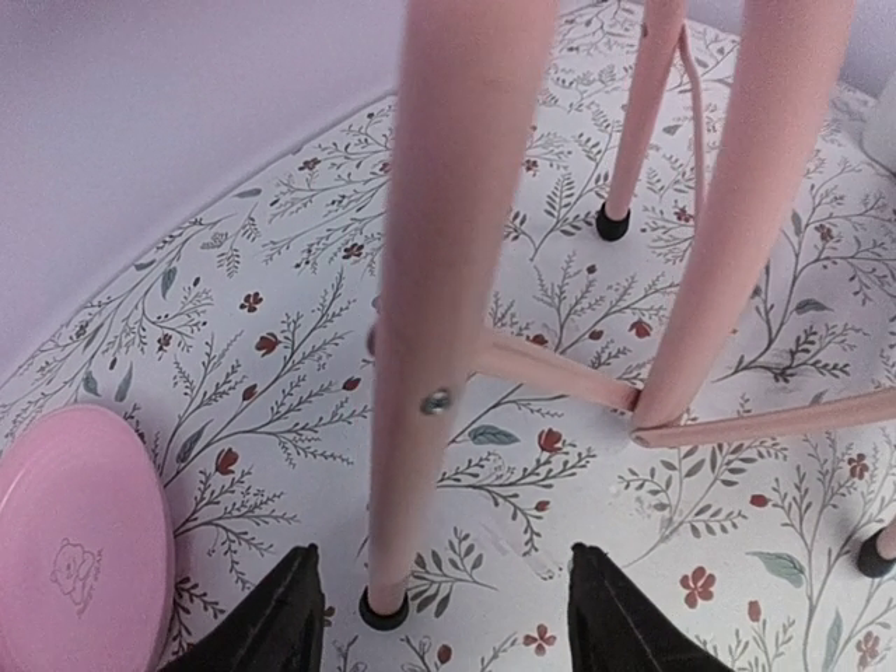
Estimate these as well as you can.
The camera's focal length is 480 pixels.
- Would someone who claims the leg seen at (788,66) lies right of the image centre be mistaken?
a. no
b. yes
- a
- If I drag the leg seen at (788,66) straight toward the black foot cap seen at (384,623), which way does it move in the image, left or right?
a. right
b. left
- b
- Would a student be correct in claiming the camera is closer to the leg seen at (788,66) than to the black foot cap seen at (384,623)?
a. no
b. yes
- b
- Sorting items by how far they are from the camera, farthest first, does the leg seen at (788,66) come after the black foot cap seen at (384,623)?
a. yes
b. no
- a
